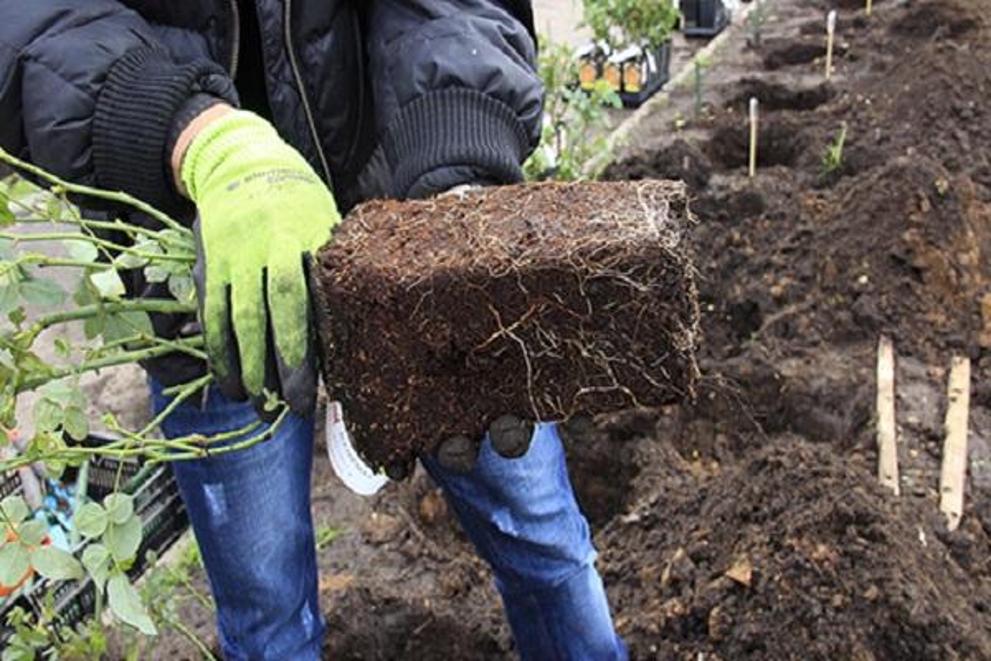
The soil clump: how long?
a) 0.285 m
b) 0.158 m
a) 0.285 m
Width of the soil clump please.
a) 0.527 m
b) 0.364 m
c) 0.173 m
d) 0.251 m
c) 0.173 m
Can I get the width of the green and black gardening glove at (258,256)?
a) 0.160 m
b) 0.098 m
b) 0.098 m
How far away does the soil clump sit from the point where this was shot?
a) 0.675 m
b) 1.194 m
b) 1.194 m
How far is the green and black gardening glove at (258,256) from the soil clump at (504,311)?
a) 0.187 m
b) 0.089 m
a) 0.187 m
